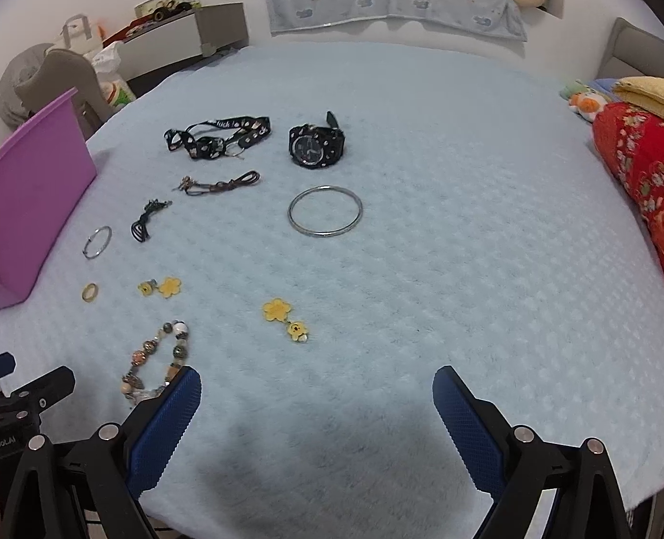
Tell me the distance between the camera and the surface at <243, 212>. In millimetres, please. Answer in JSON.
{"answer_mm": 284}
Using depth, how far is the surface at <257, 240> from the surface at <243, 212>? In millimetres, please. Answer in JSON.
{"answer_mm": 45}
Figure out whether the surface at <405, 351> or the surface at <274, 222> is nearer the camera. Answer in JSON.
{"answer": "surface at <405, 351>"}
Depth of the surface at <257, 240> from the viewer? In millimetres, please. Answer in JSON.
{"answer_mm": 259}
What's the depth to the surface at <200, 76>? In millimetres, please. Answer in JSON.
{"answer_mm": 744}
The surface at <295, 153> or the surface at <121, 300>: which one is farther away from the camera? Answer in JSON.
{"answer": "surface at <295, 153>"}
